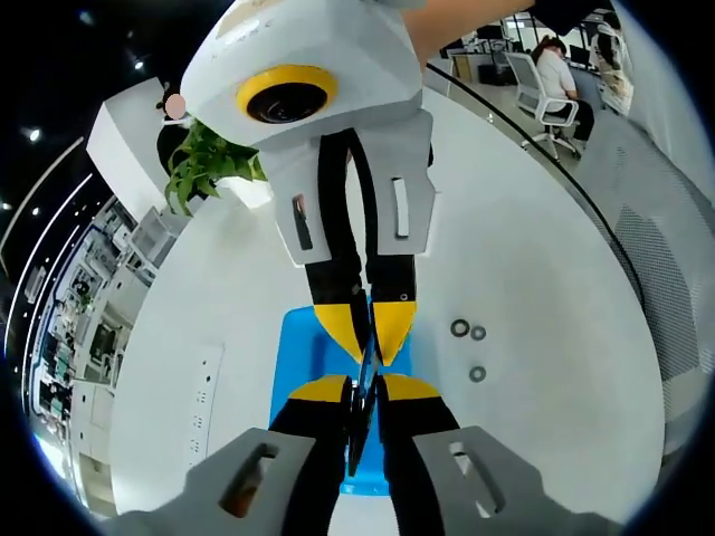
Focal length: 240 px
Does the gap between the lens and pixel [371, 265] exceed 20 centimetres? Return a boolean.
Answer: false
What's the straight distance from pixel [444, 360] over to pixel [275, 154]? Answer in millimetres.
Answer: around 209 millimetres
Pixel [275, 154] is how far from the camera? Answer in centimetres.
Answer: around 10.0 centimetres
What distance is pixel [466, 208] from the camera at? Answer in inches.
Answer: around 12.1 inches
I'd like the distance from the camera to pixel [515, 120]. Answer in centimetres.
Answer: around 193.1 centimetres
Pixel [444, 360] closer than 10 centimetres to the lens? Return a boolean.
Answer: false
